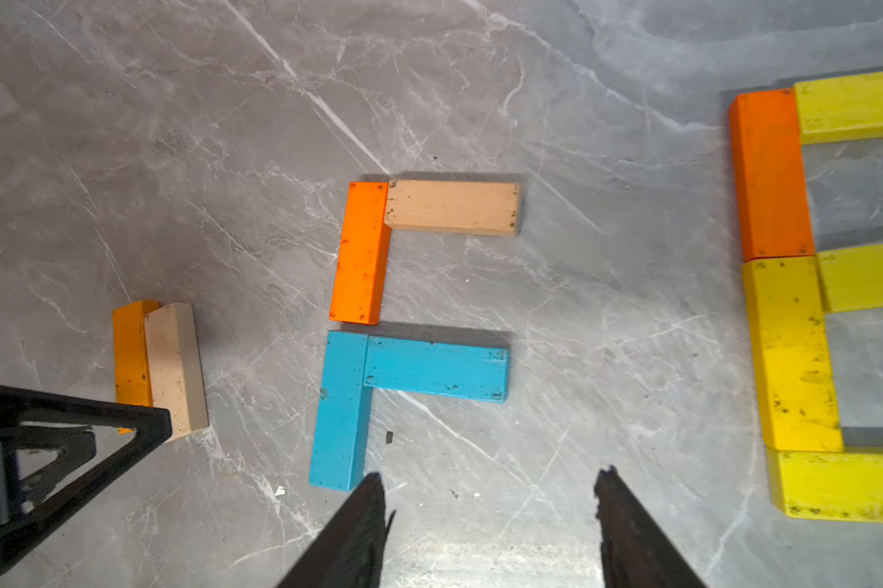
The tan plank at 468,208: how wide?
1.2 inches

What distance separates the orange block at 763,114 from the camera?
8.2 inches

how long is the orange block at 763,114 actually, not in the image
3.5 inches

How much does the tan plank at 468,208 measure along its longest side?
3.5 inches

